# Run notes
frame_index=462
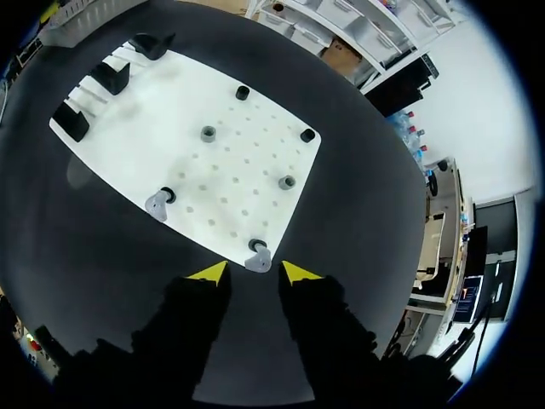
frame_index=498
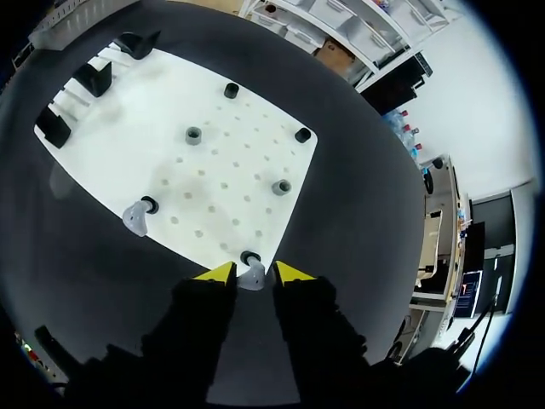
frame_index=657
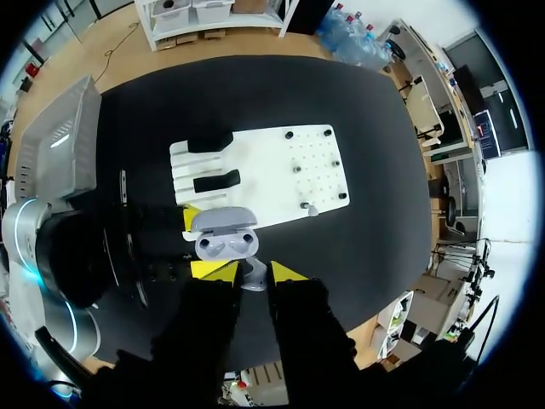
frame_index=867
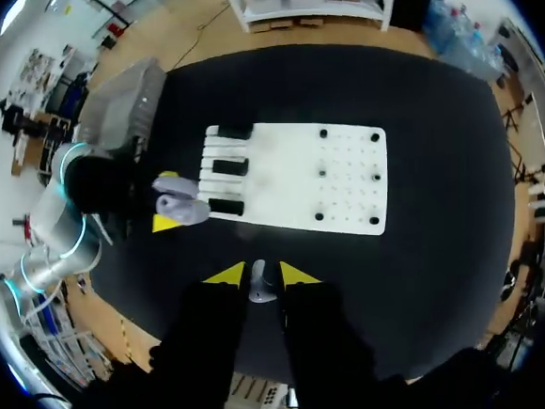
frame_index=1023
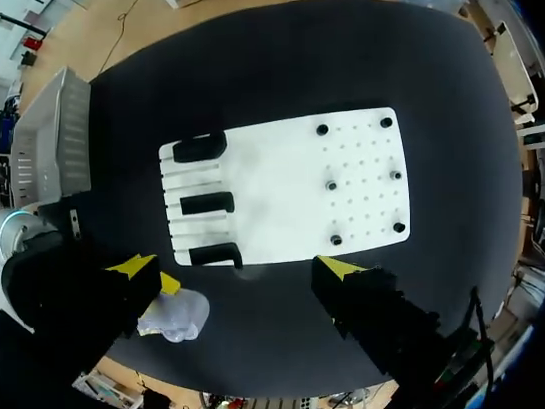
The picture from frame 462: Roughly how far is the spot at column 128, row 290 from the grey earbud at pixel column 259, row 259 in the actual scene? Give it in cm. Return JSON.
{"value_cm": 12.0}
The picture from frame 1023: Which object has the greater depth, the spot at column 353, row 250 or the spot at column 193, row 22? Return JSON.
{"value": "spot at column 193, row 22"}
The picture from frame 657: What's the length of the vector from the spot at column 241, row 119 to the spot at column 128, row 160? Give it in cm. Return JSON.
{"value_cm": 21.2}
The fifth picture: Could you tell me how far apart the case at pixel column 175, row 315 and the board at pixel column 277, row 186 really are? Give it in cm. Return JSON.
{"value_cm": 16.5}
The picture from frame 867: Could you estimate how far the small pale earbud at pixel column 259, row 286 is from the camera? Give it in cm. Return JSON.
{"value_cm": 10.2}
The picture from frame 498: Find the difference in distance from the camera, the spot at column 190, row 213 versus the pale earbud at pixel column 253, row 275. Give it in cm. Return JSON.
{"value_cm": 2.3}
